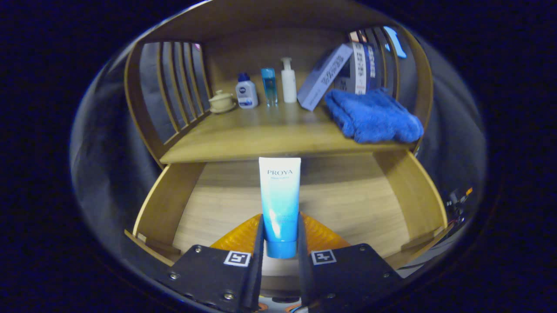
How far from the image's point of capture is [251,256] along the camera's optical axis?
65 mm

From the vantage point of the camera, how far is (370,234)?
0.642 feet

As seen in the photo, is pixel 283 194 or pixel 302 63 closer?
pixel 283 194

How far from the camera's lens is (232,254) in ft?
0.203

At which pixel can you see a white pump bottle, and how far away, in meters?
(288,81), 0.375 meters

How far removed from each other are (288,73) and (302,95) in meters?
0.100

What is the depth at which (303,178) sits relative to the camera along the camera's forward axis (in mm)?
326

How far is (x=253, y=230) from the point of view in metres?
0.105

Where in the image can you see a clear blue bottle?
(269, 86)

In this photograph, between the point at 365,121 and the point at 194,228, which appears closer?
the point at 365,121

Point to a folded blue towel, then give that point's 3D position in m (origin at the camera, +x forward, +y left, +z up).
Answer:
[374,114], at (0.180, -0.148, 0.087)

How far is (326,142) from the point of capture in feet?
0.739

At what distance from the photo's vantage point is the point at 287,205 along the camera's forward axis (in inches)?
4.78

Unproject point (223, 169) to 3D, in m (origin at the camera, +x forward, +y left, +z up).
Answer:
(0.368, 0.159, -0.022)

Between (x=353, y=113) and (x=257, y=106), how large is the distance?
0.318 m

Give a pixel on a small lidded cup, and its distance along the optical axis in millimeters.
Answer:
(221,102), 375 millimeters

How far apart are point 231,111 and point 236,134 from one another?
0.685 ft

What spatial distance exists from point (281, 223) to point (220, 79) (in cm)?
54.0

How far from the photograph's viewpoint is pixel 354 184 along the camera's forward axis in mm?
300

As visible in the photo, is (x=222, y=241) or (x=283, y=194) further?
(x=283, y=194)

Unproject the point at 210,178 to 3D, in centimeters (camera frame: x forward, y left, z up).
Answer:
(34.4, 18.7, -4.8)

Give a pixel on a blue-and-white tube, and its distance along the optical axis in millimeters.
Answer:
(279,195), 122 millimeters

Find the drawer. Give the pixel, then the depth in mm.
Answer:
[165, 204], 206 mm
